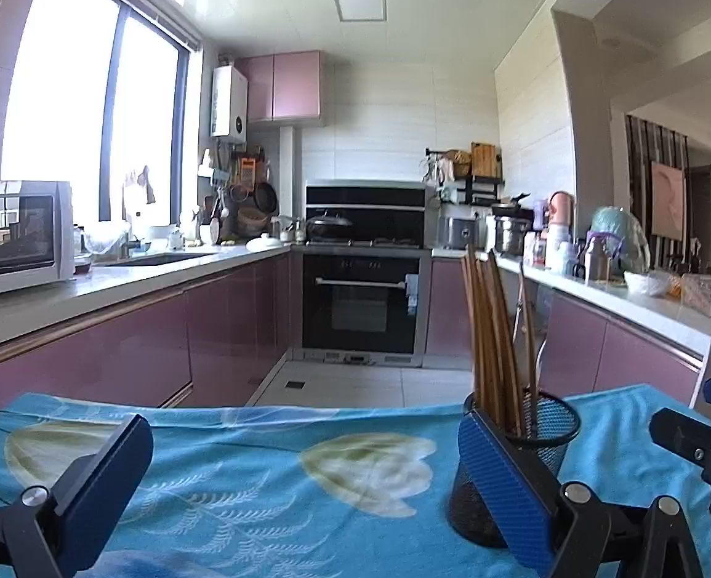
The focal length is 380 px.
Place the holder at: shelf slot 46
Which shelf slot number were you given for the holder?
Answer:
46
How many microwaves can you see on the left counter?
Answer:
One
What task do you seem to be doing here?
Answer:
Handling chopsticks in a mesh holder
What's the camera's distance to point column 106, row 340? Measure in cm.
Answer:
approx. 70.5 cm
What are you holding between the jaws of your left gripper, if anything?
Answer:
Nothing that can be seen
